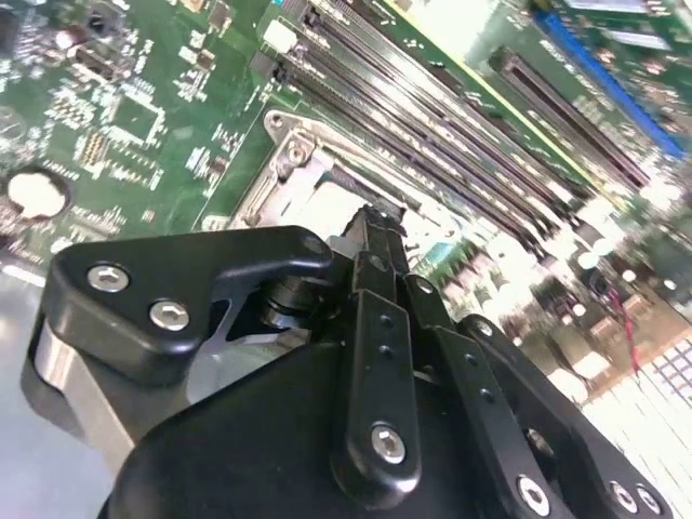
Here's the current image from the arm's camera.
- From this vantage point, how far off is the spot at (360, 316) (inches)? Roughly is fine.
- 3 in.
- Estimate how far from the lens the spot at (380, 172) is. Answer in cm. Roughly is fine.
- 18 cm.
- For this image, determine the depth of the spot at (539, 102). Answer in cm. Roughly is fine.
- 16 cm.
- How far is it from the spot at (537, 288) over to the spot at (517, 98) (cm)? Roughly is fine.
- 10 cm.
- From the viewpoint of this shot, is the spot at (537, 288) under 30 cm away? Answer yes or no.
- Yes.
